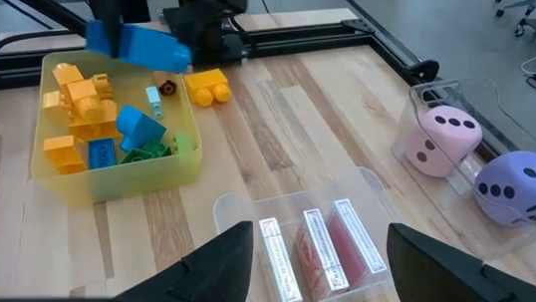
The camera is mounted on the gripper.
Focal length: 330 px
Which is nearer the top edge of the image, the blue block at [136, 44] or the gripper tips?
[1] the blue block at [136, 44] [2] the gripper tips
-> [1] the blue block at [136, 44]
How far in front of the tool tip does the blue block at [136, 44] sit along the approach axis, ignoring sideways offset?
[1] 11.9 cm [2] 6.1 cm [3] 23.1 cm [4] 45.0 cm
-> [3] 23.1 cm
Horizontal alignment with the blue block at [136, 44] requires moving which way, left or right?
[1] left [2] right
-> [1] left
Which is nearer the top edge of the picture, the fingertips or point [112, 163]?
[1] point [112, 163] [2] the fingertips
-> [1] point [112, 163]
